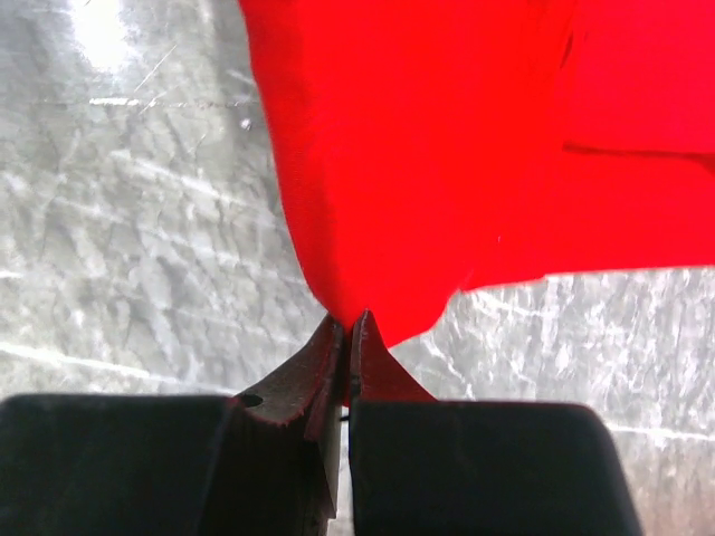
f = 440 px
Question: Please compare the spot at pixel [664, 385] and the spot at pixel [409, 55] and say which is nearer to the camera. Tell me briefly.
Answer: Should be the spot at pixel [409, 55].

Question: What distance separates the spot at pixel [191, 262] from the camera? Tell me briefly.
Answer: It's 21.7 centimeters away.

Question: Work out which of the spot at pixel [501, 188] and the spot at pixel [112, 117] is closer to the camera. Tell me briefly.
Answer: The spot at pixel [112, 117], I think.

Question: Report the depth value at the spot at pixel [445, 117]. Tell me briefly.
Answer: Estimated at 21.0 centimeters.

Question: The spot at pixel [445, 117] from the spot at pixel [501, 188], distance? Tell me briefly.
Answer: I'd say 4.9 centimeters.

